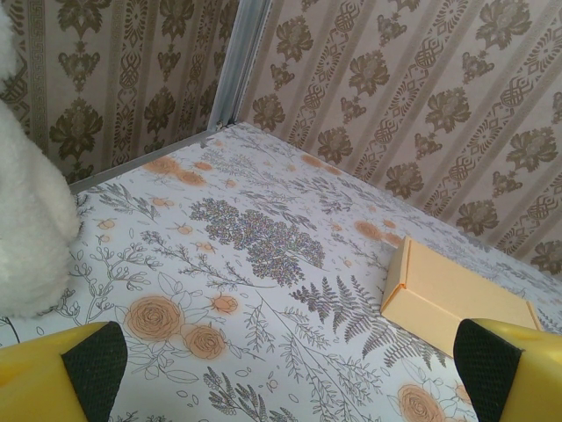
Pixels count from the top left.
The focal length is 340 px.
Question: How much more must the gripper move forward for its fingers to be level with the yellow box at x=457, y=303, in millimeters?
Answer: 185 millimeters.

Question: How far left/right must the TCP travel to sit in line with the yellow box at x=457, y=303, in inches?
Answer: Right: 6.4 inches.

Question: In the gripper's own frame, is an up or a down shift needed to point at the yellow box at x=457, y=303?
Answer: Down.

